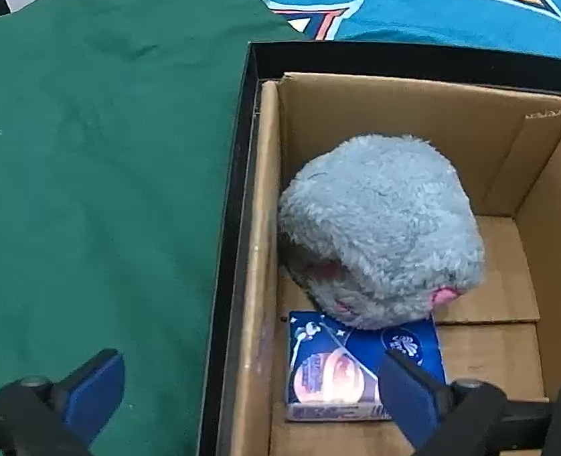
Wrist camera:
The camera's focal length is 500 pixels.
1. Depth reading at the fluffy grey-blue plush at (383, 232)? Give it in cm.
18.7
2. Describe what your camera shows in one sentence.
A fluffy grey plush and a small blue package lie in an open cardboard box beside a green cloth, with the dark and blue gripper fingers at the bottom of the view.
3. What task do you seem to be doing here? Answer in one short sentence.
I seem to be picking items from or placing them into a cardboard box.
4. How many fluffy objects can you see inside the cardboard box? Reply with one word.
One
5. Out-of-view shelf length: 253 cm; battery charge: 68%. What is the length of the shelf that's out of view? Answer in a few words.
253 cm
